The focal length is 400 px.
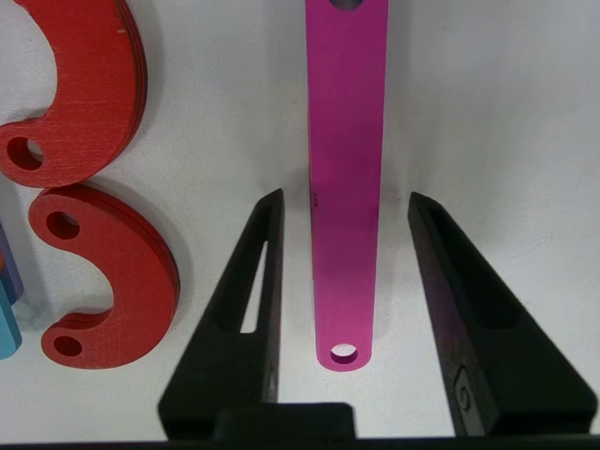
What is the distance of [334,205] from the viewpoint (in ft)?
0.367

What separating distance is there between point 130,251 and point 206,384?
0.074m

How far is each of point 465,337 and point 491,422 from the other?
0.016 metres

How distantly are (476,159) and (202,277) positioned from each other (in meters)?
0.098

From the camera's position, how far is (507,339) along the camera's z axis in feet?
0.236

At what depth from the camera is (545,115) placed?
114 millimetres

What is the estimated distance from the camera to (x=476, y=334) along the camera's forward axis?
2.90 inches

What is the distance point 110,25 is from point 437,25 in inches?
3.27

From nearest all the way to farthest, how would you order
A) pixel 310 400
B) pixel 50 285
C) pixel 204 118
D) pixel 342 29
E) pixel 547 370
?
pixel 547 370 < pixel 342 29 < pixel 204 118 < pixel 50 285 < pixel 310 400

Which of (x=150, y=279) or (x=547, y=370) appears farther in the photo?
(x=150, y=279)

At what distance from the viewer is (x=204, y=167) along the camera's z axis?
0.407 ft

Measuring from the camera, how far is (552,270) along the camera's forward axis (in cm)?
13.8

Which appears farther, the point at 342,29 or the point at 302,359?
the point at 302,359

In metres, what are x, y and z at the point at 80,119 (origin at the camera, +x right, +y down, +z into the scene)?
(-0.059, -0.029, 0.111)

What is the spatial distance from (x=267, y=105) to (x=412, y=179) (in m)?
0.049

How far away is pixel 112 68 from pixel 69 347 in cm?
10.4

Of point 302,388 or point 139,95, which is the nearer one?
point 139,95

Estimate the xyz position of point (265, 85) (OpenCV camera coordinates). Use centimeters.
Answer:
(-0.9, -3.9, 11.3)

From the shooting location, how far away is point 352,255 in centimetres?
12.0

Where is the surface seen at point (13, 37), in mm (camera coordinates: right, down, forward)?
(-76, -50, 109)

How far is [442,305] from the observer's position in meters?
0.090

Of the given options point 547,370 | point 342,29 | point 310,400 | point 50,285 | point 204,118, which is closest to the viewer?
point 547,370

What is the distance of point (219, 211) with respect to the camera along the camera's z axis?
0.429ft
